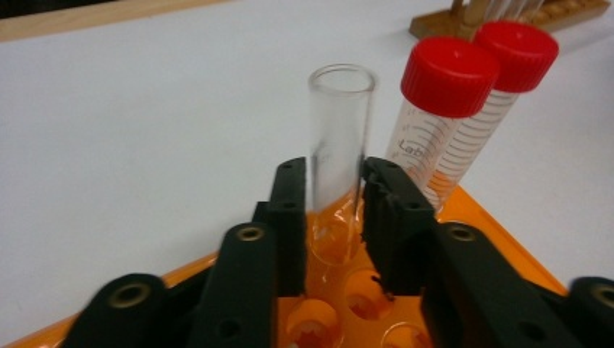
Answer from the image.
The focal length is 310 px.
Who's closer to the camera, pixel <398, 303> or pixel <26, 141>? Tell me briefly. It's pixel <398, 303>.
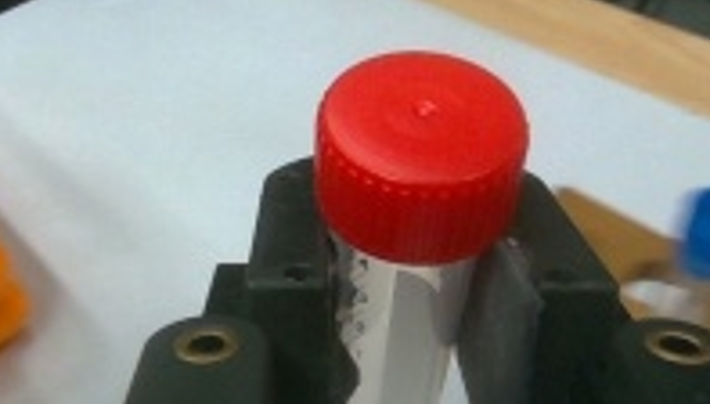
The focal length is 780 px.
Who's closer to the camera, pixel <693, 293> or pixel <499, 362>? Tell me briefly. It's pixel <499, 362>.
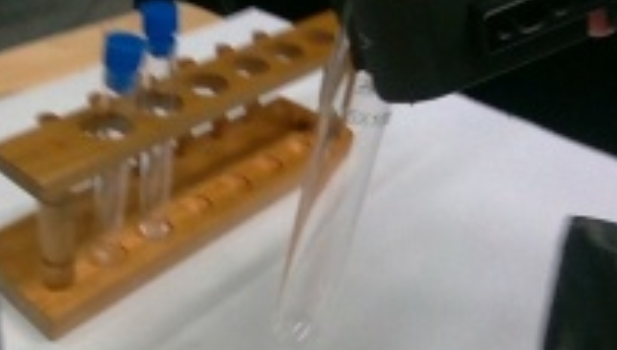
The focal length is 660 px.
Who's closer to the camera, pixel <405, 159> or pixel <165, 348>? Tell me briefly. It's pixel <165, 348>.
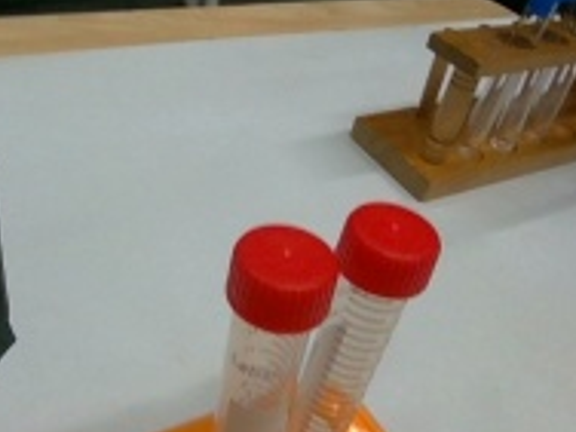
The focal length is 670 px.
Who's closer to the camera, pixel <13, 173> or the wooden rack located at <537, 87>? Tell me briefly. It's pixel <13, 173>.
